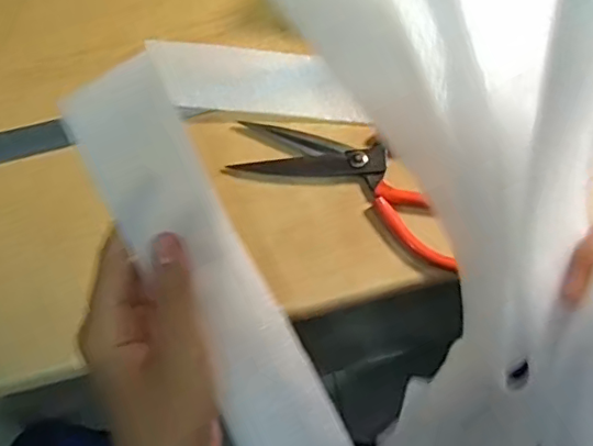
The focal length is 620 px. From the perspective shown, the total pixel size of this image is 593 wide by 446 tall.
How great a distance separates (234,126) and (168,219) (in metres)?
0.166

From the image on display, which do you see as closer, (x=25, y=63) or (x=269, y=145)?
(x=269, y=145)

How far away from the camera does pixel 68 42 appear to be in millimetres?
518

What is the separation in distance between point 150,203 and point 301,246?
0.487ft

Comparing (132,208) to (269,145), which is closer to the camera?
(132,208)

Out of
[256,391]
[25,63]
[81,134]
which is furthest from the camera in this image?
[25,63]

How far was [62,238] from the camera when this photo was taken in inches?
18.20

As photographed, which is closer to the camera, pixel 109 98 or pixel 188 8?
pixel 109 98

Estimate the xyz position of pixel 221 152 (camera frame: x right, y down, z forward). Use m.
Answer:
(-0.056, -0.054, 0.458)

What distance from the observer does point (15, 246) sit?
17.75 inches

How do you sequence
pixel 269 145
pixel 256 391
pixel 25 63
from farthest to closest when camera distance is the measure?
pixel 25 63 → pixel 269 145 → pixel 256 391

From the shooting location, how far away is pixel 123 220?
0.305 metres

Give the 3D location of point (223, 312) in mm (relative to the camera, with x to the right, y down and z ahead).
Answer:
(-39, 46, 343)

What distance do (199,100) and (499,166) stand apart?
30.3 centimetres

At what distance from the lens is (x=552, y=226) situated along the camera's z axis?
0.218m

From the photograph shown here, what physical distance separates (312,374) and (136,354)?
0.360 feet

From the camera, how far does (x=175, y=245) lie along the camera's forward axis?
1.021ft

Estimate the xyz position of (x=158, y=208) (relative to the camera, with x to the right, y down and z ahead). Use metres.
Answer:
(-0.069, -0.009, 0.314)

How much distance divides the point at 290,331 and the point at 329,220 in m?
0.105

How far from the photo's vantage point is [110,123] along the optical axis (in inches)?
11.59

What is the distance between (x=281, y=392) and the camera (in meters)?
0.364

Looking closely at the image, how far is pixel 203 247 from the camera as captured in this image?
332mm

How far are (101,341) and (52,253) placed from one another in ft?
0.588
